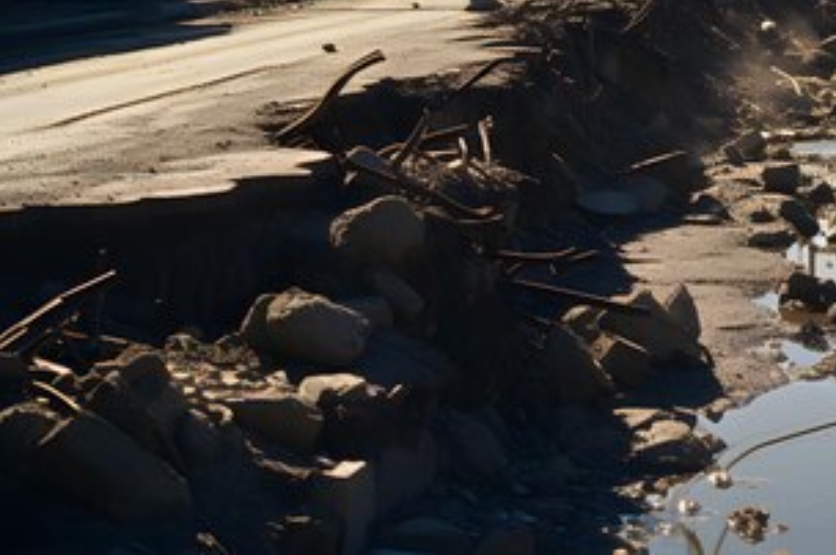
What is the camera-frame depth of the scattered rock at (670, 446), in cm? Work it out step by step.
Edge pixels: (634, 436), (712, 461)
Actual size across the view ≈ 35.9 cm
Size in the image = √((712 - 634)² + (461 - 436)²) = 82 px
Focal length ≈ 2210 px
Distance from the camera = focal length · actual size / size in the image = 2210 · 35.9 / 82 = 967.5 cm
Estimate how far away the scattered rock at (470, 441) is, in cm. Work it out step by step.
Edge pixels: (474, 415), (474, 477)
Actual size across the view ≈ 24.5 cm
Size in the image = 477 - 415 = 62 px
Distance from the camera = focal length · actual size / size in the image = 2210 · 24.5 / 62 = 873.3 cm
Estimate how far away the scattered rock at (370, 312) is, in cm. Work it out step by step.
Edge pixels: (340, 300), (393, 323)
Actual size across the view ≈ 22.6 cm
Size in the image = √((393 - 340)² + (323 - 300)²) = 58 px
Distance from the camera = focal length · actual size / size in the image = 2210 · 22.6 / 58 = 861.1 cm
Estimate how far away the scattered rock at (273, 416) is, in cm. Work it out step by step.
Edge pixels: (223, 400), (323, 429)
Actual size across the view ≈ 34.8 cm
Size in the image = √((323 - 223)² + (429 - 400)²) = 104 px
Distance from the camera = focal length · actual size / size in the image = 2210 · 34.8 / 104 = 739.5 cm
